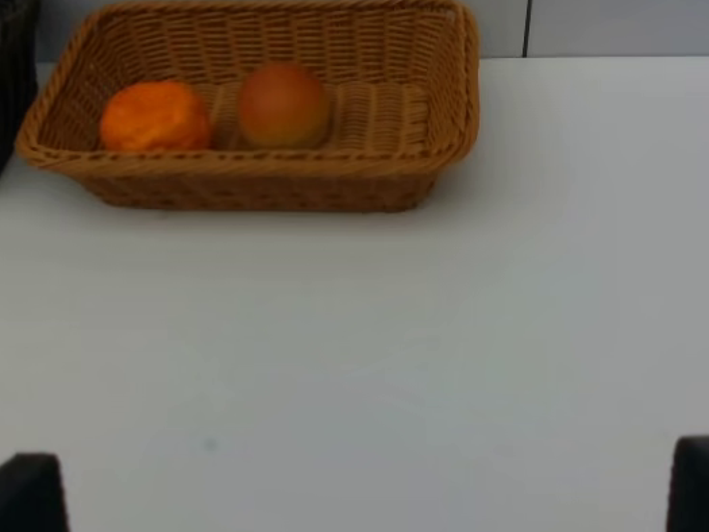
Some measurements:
### Depth to the orange-tan basket located at [247, 192], please. (Unit: cm)
53.5

### Depth to the spot at [320, 143], please. (Unit: cm)
59.5

### Depth to the red-yellow fruit located at [284, 104], please. (Unit: cm)
55.6

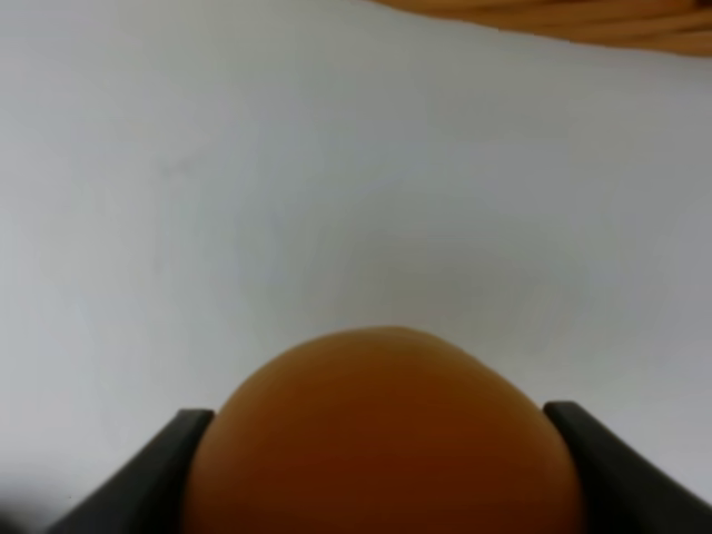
### Depth to the spot at [541, 186], please. (Unit: cm)
17.5

### Depth to the spot at [128, 71], please. (Unit: cm)
16.6

### Depth to the fruit located at [384, 435], please. (Unit: cm)
9.0

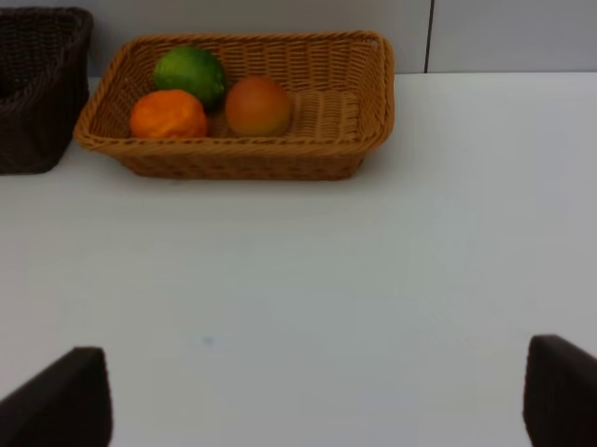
### Depth to the spot at [510, 141], please. (Unit: cm)
56.8

### Depth to the spot at [347, 269], please. (Unit: cm)
47.5

### Depth to the tan basket located at [234, 163], please. (Unit: cm)
53.0

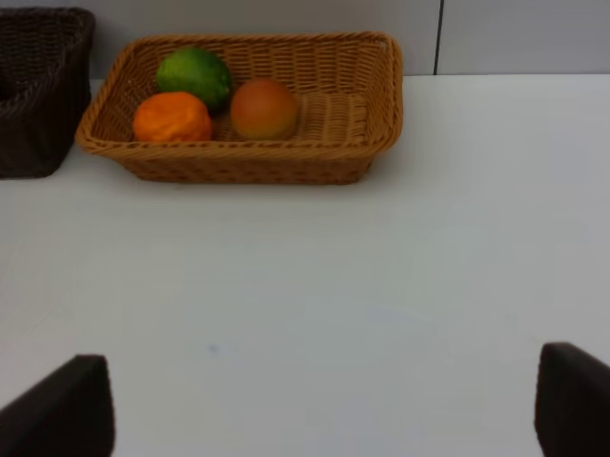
### Depth to the orange-tan basket located at [239, 162], please. (Unit: cm)
51.8

### Depth to the spot at [602, 46], please. (Unit: cm)
61.3

### Depth to the spot at [221, 242], please. (Unit: cm)
51.5

